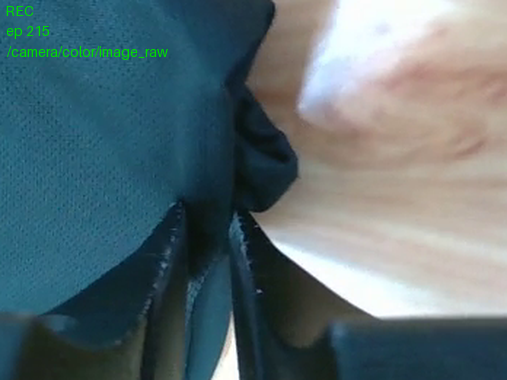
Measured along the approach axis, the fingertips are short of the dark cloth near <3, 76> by three centimetres.
